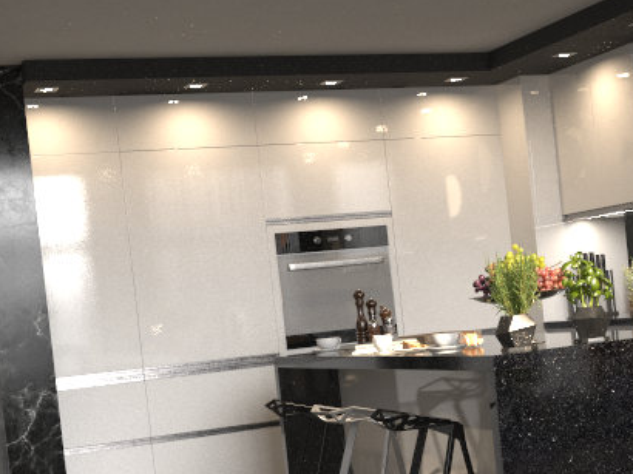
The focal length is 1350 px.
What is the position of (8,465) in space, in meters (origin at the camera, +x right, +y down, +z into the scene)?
(-1.45, 1.09, 6.51)

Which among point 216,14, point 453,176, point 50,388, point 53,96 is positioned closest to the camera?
point 216,14

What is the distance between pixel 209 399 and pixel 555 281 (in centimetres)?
279

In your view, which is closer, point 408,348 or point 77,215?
point 408,348

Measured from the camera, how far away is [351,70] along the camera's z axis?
23.3ft

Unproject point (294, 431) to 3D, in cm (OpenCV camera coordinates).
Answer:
(-10, 91, 632)

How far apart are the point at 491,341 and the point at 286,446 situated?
1.36 m

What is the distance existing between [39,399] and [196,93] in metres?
1.83

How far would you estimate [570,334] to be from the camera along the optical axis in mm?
5331

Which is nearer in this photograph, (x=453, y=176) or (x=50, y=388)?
(x=50, y=388)

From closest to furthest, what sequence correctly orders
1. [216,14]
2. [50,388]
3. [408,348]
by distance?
[408,348] < [216,14] < [50,388]

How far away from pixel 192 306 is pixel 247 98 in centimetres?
116

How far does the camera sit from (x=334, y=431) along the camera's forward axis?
21.0ft

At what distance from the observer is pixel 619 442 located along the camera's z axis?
4390mm

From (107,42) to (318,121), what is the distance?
60.8 inches

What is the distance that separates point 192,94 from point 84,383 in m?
1.61

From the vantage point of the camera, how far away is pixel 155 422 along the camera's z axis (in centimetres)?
707

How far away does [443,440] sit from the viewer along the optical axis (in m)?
5.35

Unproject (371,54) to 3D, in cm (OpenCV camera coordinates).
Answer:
(29, -94, 716)

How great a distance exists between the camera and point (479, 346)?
506 cm

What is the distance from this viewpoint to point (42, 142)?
701 centimetres

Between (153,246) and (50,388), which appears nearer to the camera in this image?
(50,388)

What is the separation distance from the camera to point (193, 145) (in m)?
7.27
